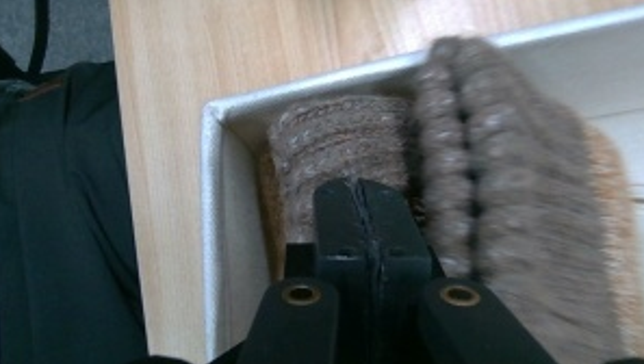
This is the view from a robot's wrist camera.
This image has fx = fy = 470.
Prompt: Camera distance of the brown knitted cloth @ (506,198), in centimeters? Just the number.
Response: 10.6

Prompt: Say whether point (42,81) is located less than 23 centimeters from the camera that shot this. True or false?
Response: False

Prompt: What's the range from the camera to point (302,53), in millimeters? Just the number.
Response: 237

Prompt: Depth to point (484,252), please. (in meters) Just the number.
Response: 0.102

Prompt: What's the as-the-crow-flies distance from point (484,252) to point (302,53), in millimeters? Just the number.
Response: 163

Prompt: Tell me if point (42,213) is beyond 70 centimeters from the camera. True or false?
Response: False

